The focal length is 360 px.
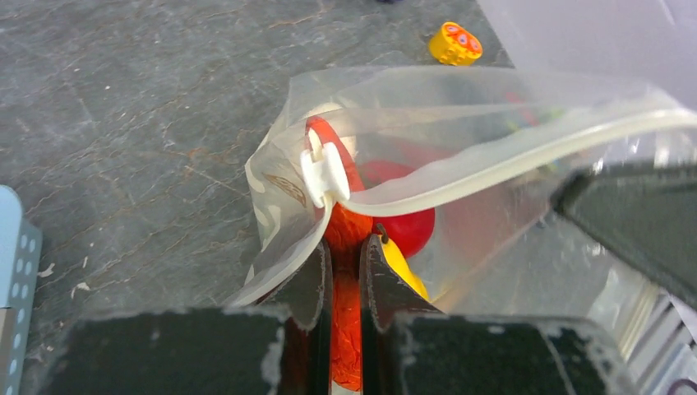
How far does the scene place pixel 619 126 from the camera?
86 millimetres

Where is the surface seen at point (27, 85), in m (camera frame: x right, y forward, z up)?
(-0.257, 0.277, 0.089)

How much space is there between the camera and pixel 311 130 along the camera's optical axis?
0.128 metres

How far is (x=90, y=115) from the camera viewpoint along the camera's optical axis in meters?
0.288

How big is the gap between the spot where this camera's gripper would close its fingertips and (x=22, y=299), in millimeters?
217

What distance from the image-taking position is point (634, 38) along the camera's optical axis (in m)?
0.441

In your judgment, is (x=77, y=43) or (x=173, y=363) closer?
(x=173, y=363)

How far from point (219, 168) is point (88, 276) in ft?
0.419

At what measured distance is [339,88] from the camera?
382 millimetres

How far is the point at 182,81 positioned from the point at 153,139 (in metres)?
0.065

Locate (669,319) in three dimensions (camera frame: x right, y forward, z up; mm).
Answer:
(457, 510, -176)

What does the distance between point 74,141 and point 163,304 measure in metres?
0.147

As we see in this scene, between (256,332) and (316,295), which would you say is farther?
(316,295)

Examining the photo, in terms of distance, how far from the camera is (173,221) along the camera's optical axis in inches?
11.43

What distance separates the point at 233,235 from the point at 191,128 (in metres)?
0.104

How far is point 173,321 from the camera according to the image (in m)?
0.034

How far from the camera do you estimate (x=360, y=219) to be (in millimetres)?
132

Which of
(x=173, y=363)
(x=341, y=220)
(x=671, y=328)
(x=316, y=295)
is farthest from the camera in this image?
(x=671, y=328)

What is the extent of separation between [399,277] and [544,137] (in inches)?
2.13

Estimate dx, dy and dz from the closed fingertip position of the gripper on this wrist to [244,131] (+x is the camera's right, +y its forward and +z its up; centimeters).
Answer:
(-10.2, 18.8, 8.2)

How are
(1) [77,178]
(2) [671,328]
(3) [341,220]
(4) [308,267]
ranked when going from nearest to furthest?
(4) [308,267] < (3) [341,220] < (1) [77,178] < (2) [671,328]

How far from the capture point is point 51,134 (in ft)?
0.897

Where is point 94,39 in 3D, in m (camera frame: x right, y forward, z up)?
(-0.226, 0.307, 0.139)

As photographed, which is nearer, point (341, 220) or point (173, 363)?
point (173, 363)

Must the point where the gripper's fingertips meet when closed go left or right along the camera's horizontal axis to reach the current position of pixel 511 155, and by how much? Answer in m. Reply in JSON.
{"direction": "right", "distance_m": 0.046}

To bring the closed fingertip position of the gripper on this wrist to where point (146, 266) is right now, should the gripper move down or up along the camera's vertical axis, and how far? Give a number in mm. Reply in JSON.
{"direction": "down", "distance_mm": 34}
